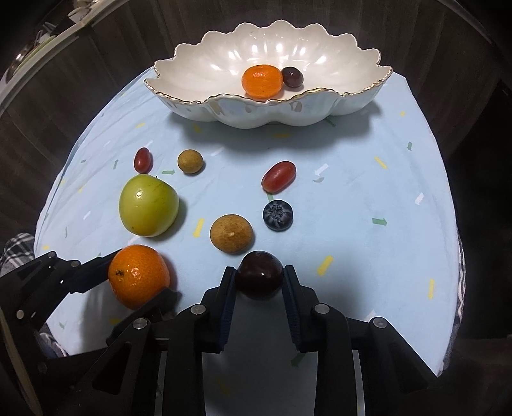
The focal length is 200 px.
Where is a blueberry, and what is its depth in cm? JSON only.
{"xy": [278, 212], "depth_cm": 13.5}
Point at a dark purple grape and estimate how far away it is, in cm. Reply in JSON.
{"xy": [292, 77], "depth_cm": 18.3}
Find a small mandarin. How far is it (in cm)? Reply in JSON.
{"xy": [262, 81], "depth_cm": 17.3}
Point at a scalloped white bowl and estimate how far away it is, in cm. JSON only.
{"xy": [200, 84], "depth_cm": 22.2}
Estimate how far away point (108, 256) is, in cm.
11.4
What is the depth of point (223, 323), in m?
0.08
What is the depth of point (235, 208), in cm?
15.3
